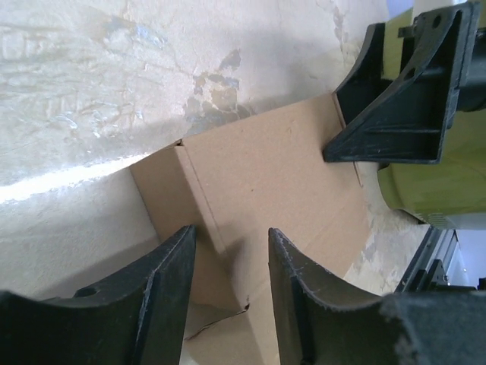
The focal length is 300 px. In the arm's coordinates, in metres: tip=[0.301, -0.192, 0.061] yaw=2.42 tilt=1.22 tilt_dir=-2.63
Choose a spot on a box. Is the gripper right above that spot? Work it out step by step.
Box: at (244, 178)
Going straight down, the gripper lands at: (231, 233)
Error right in the picture ≈ 0.008 m
Error up in the picture ≈ 0.030 m
Picture right, in the arm's axes = (cos(yaw), sin(yaw)) = (cos(2.42), sin(2.42)) = (-0.751, 0.661)
Picture up, in the arm's axes = (-sin(yaw), cos(yaw)) = (-0.661, -0.751)
Move = error right × picture right + error up × picture up = 0.008 × (-0.751, 0.661) + 0.030 × (-0.661, -0.751) = (-0.026, -0.017) m
New position = tip + move = (0.301, -0.192) + (-0.026, -0.017) = (0.275, -0.209) m
Length of the move = √((-0.026)² + (-0.017)²) = 0.031 m
Lined up (within 0.02 m)? 0.031 ≥ 0.02, so no
